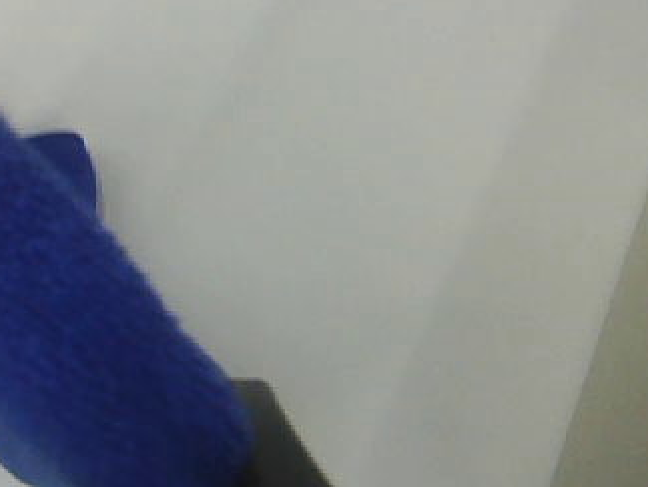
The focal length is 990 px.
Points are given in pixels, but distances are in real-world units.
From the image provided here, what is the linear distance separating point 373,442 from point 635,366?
128mm

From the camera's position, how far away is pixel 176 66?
55.4cm

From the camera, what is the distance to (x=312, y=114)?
0.560m

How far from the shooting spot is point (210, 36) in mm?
563

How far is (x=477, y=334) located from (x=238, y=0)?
230 millimetres

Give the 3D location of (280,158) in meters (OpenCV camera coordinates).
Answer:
(-0.024, -0.047, 0.548)

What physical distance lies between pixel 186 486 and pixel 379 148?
1.552 feet

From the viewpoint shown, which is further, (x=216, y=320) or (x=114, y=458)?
(x=216, y=320)

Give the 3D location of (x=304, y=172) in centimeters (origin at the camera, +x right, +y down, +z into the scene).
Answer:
(-1.1, -3.9, 54.8)

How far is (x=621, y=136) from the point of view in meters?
0.589

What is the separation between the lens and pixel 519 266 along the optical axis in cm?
55.4

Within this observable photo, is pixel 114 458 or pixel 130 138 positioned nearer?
pixel 114 458

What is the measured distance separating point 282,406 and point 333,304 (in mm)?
61

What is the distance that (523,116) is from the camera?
1.910 ft

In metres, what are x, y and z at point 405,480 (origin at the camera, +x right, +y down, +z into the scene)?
(0.039, 0.116, 0.507)

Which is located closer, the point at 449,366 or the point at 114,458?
the point at 114,458

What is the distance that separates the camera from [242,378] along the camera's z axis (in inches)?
19.94

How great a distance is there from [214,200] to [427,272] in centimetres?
12.0

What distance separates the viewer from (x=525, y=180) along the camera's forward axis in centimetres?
57.0

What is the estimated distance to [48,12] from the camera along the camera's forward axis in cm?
55.0

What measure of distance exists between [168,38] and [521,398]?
0.891ft
